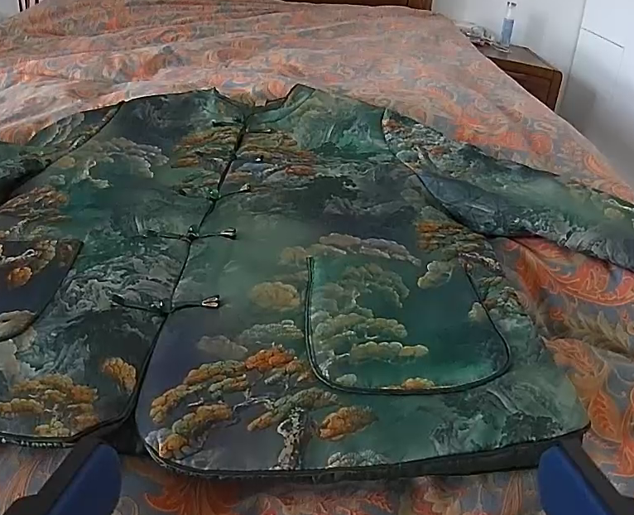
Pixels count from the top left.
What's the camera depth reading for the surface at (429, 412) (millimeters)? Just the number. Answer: 283
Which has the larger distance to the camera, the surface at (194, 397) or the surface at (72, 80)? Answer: surface at (72, 80)
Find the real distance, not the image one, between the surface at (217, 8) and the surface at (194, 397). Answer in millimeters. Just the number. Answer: 1455
